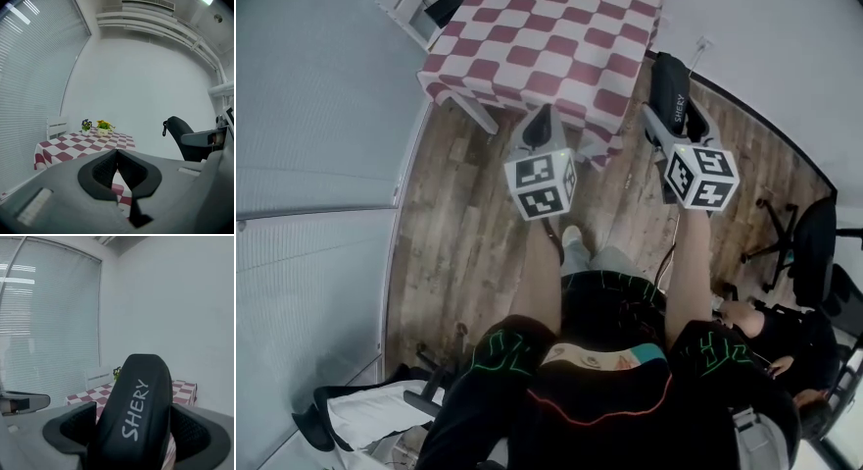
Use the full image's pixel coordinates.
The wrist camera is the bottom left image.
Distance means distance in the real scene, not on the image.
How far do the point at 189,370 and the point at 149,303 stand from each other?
779 mm

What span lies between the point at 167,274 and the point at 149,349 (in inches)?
31.97

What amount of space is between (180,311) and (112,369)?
105.3 cm

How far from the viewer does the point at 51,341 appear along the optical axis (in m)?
0.894

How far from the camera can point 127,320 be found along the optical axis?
1.185m

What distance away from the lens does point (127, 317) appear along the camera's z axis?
46.56 inches

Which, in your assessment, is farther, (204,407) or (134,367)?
(204,407)

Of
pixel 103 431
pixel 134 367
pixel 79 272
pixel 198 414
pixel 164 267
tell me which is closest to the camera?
pixel 198 414

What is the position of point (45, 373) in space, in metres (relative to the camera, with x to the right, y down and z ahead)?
(-0.699, 0.194, 0.861)

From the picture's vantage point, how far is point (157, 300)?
0.874 metres

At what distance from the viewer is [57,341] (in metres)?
0.936

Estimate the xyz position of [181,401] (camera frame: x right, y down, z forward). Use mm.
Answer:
(346, 271, 432)

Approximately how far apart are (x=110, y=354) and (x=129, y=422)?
4.144 ft

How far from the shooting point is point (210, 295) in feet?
1.656

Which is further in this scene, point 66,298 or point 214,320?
point 66,298

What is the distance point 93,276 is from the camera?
3.669ft

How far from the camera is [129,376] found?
107 millimetres
